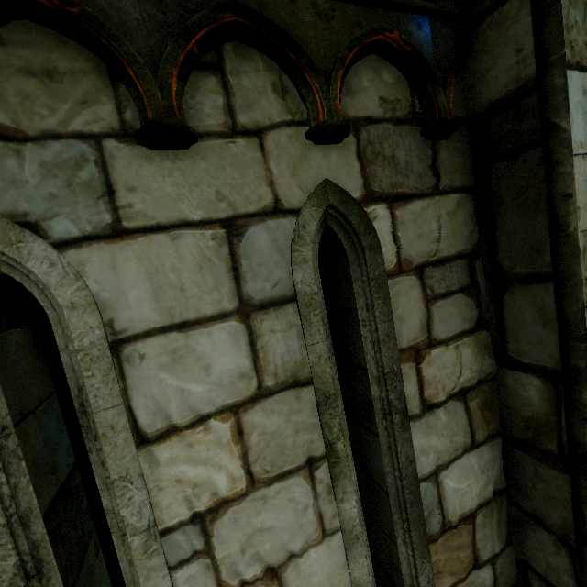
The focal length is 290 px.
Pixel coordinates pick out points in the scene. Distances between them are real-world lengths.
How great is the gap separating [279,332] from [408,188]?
0.78m

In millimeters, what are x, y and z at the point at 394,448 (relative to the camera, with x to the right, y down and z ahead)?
(421, 641, 1218)

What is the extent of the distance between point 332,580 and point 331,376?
787 millimetres

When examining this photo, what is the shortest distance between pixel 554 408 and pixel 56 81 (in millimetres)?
2033

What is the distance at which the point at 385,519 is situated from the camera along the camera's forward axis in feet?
4.35

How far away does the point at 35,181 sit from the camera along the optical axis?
0.75 metres

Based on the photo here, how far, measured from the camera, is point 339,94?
103 centimetres

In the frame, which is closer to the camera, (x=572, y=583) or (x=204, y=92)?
(x=204, y=92)

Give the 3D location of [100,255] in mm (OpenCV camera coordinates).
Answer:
(-528, -104, 802)

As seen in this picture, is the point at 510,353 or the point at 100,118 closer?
the point at 100,118

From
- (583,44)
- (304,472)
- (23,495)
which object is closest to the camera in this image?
(23,495)

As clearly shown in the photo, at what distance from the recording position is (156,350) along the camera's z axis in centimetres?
87

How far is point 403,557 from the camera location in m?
1.29

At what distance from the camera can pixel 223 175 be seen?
92 centimetres

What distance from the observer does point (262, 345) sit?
982mm

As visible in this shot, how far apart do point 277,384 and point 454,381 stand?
0.85 meters

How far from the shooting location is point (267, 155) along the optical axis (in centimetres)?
97

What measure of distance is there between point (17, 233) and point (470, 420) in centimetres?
181

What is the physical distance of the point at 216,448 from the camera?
3.07 feet

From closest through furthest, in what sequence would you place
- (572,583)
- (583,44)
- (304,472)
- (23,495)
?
(23,495) → (304,472) → (583,44) → (572,583)

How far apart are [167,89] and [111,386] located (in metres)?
0.83

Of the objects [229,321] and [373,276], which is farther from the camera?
[373,276]

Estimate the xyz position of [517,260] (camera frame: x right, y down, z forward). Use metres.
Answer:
(0.94, -0.14, 1.23)
